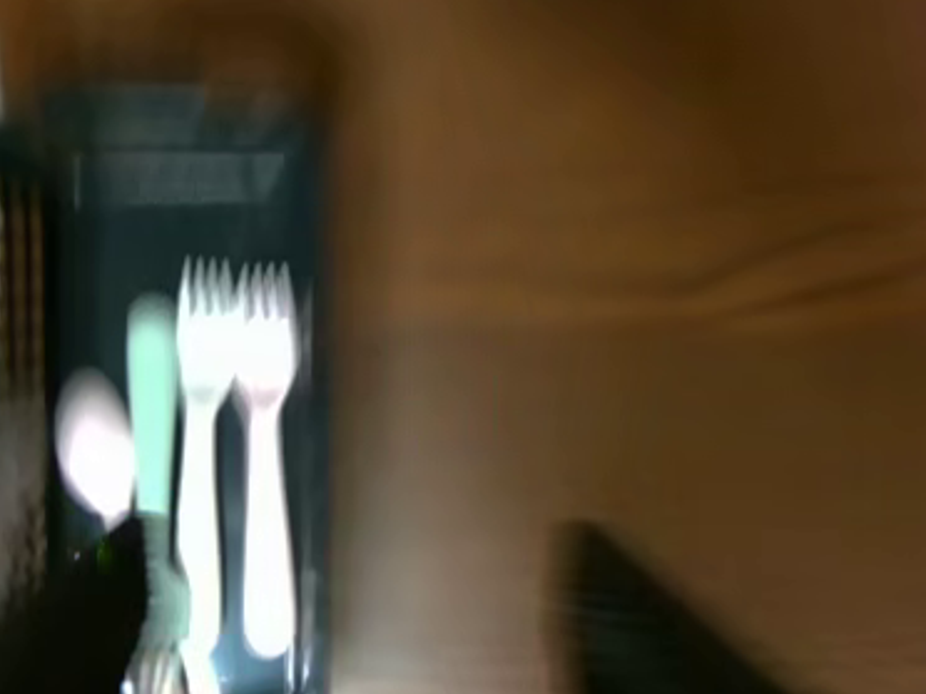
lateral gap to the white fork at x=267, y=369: Left 0.040 metres.
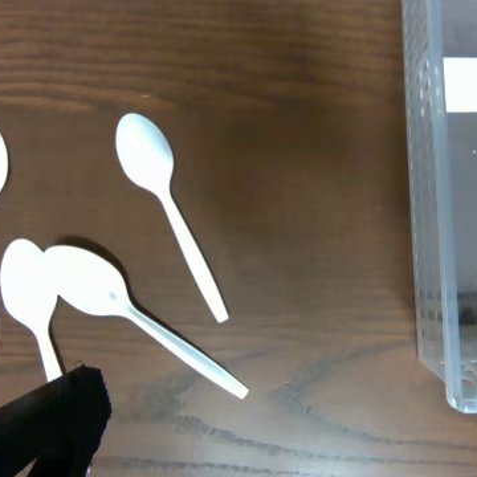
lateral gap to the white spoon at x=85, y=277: Left 0.152 metres.
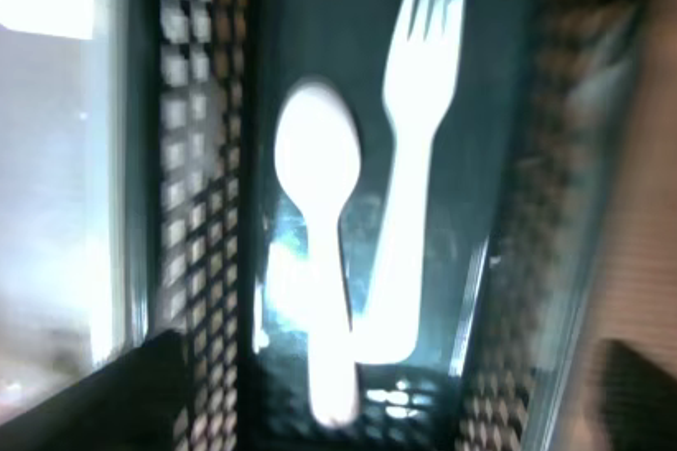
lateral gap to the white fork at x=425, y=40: Right 0.013 metres.
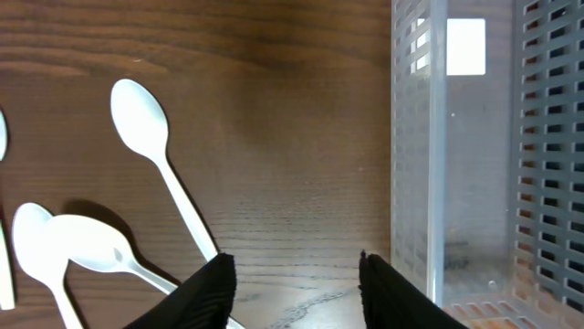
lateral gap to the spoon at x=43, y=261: Left 0.192 metres.
